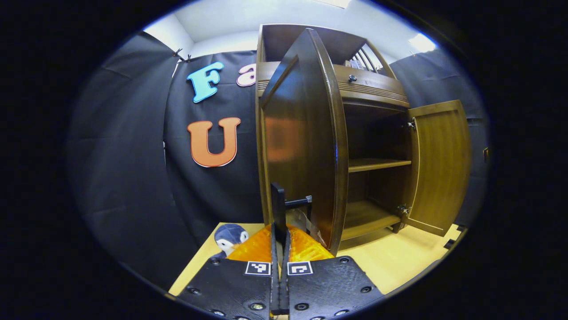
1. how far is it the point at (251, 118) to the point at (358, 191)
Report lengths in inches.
roughly 28.4 inches
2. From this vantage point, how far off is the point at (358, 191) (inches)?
roughly 26.7 inches
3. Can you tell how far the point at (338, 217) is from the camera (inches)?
roughly 4.2 inches
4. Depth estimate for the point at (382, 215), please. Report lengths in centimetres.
roughly 46.2 centimetres
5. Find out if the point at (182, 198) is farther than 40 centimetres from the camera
yes
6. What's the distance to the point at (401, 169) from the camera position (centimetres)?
roughly 40.5 centimetres
